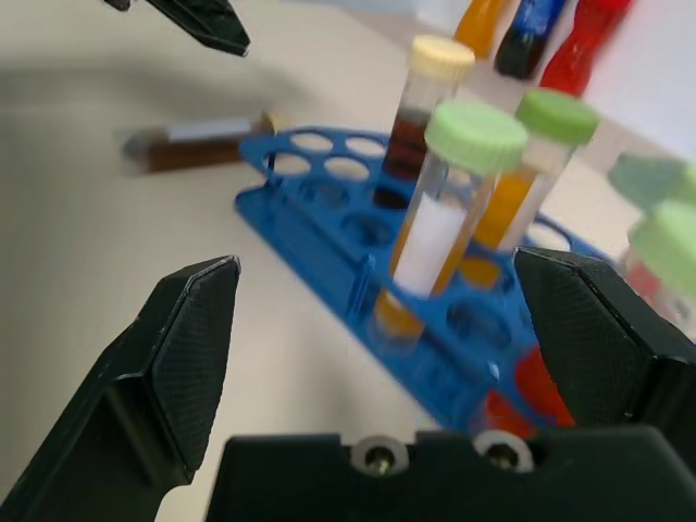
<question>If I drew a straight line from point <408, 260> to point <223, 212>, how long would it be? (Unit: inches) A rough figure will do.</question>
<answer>roughly 5 inches</answer>
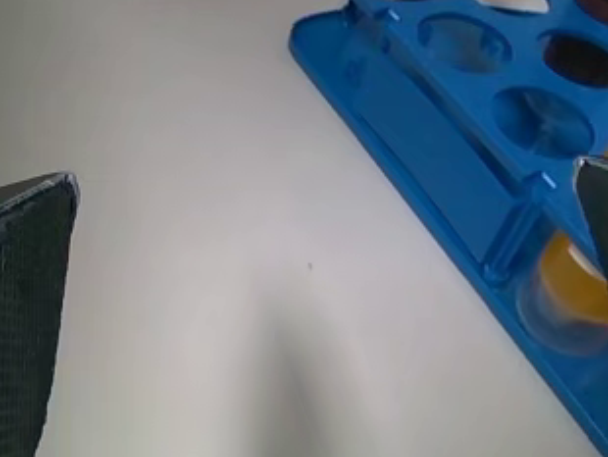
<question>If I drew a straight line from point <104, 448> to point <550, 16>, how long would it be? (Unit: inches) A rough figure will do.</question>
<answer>roughly 7 inches</answer>
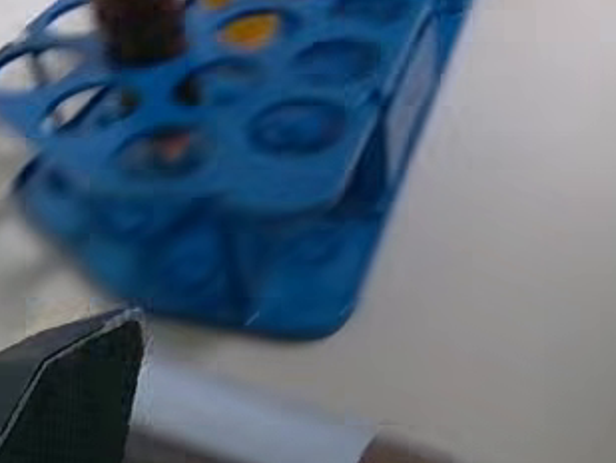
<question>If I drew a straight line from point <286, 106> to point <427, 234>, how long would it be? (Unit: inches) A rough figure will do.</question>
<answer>roughly 2 inches</answer>
